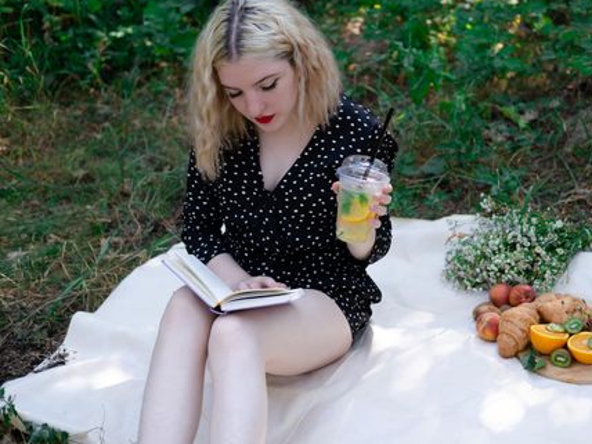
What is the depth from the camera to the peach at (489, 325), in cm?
314.3
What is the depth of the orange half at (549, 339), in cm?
297.7
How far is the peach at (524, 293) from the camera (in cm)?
328.9
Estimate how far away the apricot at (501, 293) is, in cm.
334.0
